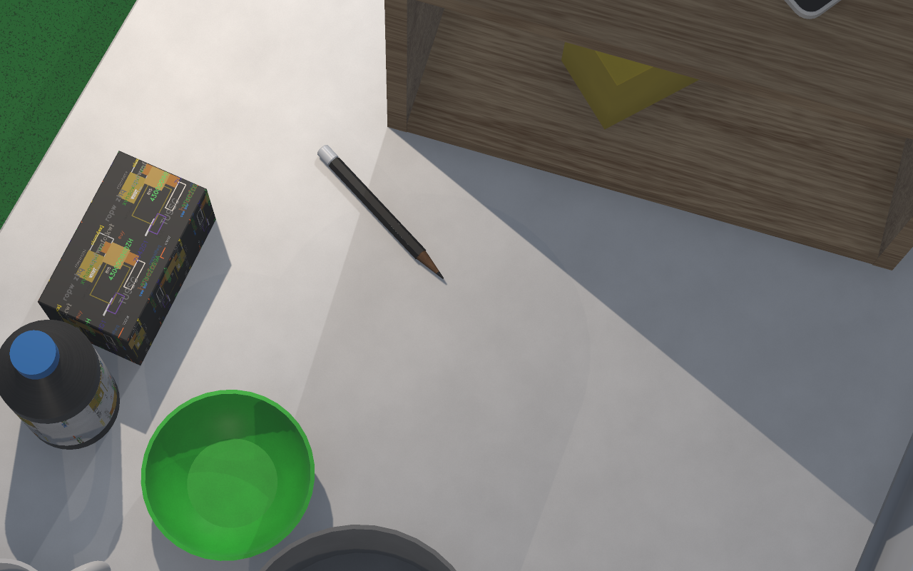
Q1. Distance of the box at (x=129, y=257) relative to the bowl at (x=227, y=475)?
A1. Going straight from the bowl at (x=227, y=475) to the box at (x=129, y=257) covers 0.17 m.

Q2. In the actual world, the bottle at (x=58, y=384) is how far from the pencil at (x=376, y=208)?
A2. Measured in 3D, the distance from the bottle at (x=58, y=384) to the pencil at (x=376, y=208) is 0.29 m.

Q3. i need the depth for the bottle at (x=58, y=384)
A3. The range from the camera to the bottle at (x=58, y=384) is 1.21 m.

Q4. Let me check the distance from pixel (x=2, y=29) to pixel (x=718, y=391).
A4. The direct distance between pixel (x=2, y=29) and pixel (x=718, y=391) works out to 1.07 m.

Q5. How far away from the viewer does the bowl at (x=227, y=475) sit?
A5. From the lens, the bowl at (x=227, y=475) is about 1.31 m away.

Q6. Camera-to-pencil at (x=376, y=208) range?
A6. The camera is separated from the pencil at (x=376, y=208) by 1.37 m.

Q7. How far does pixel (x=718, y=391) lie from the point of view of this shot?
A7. Pixel (x=718, y=391) is at a depth of 1.34 m.

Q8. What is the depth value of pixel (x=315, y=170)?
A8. Pixel (x=315, y=170) is at a depth of 1.39 m.

